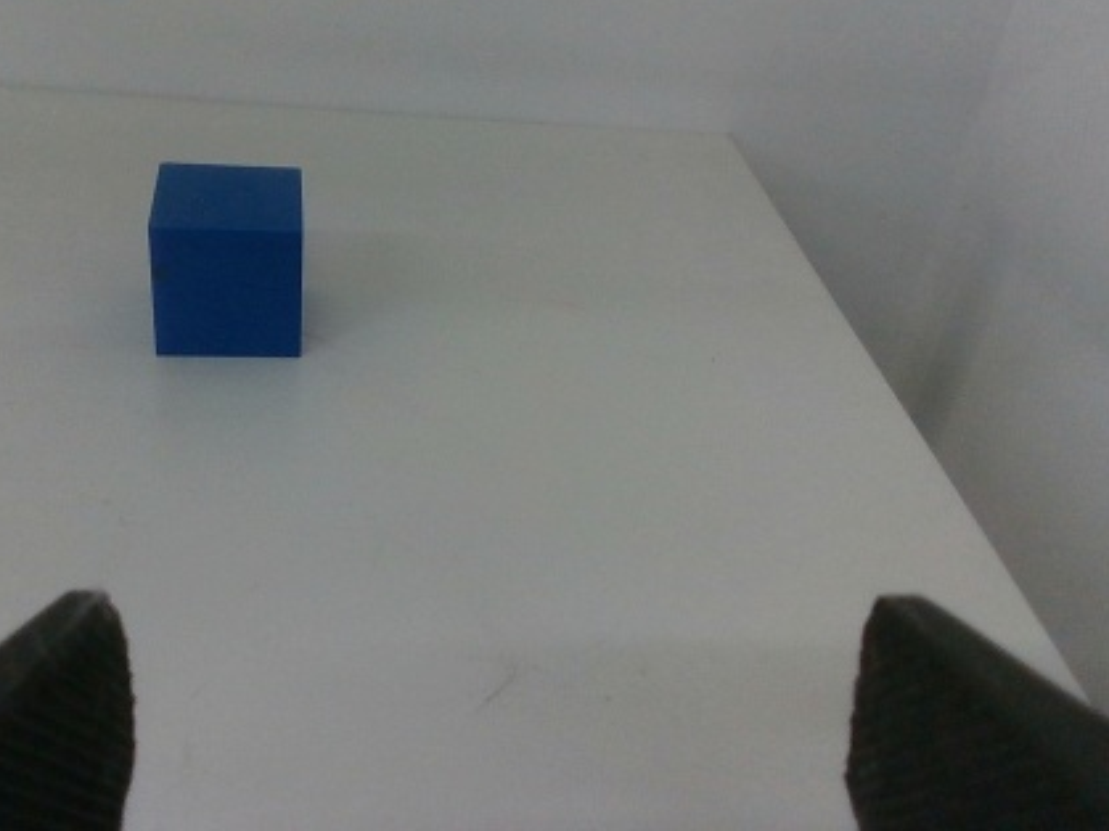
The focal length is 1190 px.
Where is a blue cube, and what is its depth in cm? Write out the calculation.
Location: (228, 207)
Edge pixels: (152, 260), (300, 260)
Span in pixels = 300 − 152 = 148 px
True span ≈ 5.0 cm
Distance = focal length × true span ÷ span in pixels = 1190 × 5.0 ÷ 148 = 40.2 cm
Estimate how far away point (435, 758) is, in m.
0.29
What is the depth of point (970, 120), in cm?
66.7
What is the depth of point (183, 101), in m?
0.65
